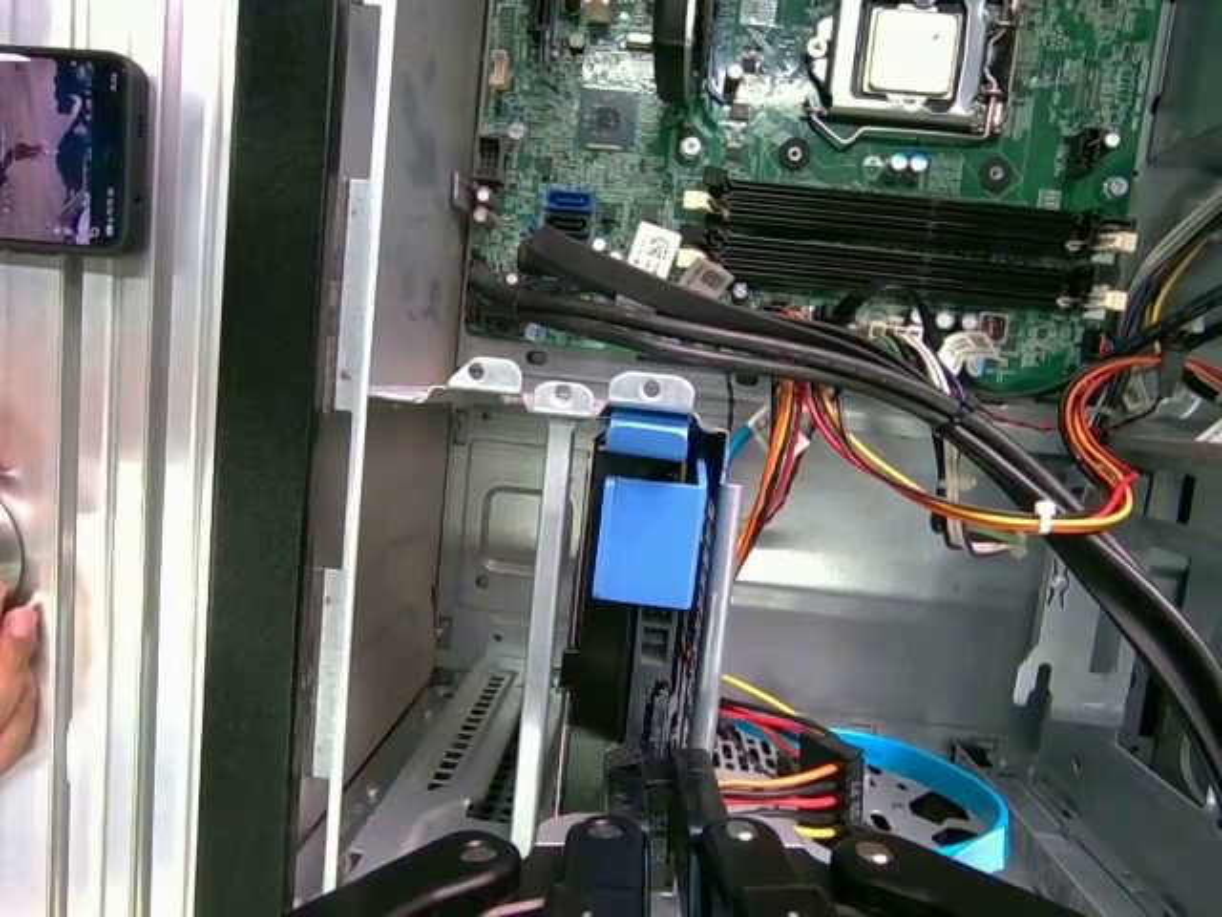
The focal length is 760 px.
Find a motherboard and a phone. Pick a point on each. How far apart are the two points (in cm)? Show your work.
Motherboard: pixel (816, 151), depth ≈ 28.4 cm
Phone: pixel (73, 106), depth ≈ 30.3 cm
Difference in the image plane ≈ 29.6 cm
Depth difference = 30.3 − 28.4 = 1.9 cm
Straight-line distance = √(difference in the image plane² + depth difference²) = √(29.6² + 1.9²) = 29.7 cm
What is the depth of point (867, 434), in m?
0.308
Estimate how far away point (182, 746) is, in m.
0.339
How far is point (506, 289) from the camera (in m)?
0.254
